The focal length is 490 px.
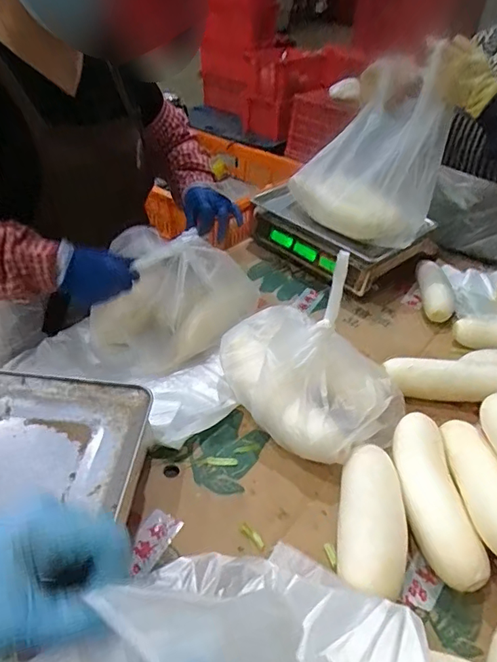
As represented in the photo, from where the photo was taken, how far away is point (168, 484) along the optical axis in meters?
0.622

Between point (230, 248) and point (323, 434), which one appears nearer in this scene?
point (323, 434)

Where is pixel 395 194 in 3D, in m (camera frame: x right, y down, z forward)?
(0.263, -0.245, 0.874)

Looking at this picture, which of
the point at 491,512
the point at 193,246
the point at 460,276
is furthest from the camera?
the point at 460,276

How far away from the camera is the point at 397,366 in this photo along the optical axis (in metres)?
0.737

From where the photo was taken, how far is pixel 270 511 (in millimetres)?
599

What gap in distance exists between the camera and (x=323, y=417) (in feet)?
2.070

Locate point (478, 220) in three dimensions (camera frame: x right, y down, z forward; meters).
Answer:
(0.476, -0.228, 1.008)

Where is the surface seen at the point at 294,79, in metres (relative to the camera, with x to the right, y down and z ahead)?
(0.226, -1.228, 2.387)

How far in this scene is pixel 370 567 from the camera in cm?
50.4

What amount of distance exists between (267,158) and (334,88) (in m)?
1.153

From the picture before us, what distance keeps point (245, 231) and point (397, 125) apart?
0.357 metres

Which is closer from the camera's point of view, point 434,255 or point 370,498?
point 370,498

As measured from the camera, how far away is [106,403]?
22.68 inches

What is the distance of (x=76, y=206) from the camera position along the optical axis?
933 mm

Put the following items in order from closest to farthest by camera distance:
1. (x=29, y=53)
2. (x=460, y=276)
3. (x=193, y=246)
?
(x=29, y=53) → (x=193, y=246) → (x=460, y=276)

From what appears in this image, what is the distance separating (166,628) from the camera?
23.1cm

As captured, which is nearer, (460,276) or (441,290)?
(441,290)

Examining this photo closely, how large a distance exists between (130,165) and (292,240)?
35.9 centimetres

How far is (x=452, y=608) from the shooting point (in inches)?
20.89

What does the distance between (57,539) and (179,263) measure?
1.804ft

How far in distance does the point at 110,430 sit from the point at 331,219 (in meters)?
0.595

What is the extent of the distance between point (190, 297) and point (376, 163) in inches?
16.16
